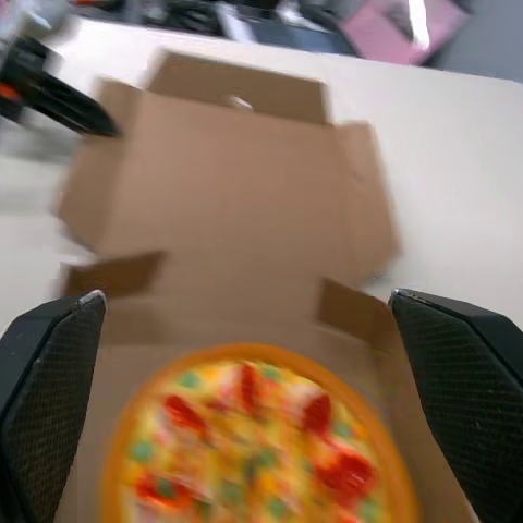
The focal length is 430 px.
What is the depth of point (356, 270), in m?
0.364
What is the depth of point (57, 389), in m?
0.071
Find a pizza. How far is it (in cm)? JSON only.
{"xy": [244, 433], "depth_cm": 23.7}
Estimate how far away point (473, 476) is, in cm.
7.2
